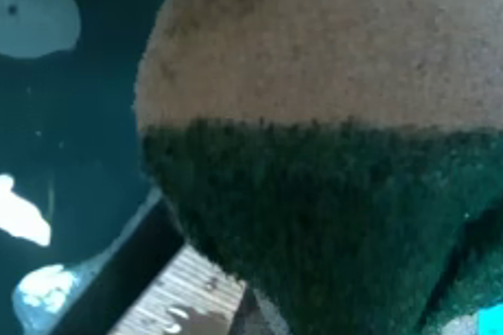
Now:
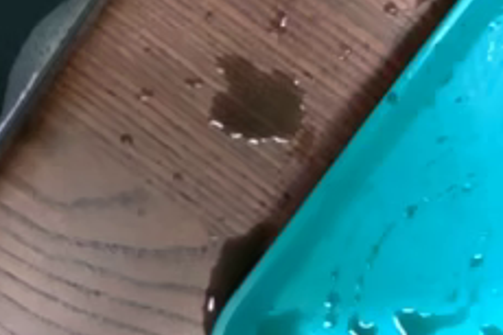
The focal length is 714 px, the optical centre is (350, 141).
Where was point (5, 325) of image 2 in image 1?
out of view
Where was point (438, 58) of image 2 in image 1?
hidden
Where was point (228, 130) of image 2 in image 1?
out of view
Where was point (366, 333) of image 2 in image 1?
out of view
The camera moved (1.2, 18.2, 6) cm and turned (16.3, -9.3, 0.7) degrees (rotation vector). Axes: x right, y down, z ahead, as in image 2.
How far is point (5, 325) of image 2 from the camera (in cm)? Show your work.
Same point in image 1: out of view, so can't triangulate
Depth by eye: about 23.5 cm
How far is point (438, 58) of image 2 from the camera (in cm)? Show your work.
Same point in image 1: hidden, so can't triangulate
Depth by eye: about 21.7 cm
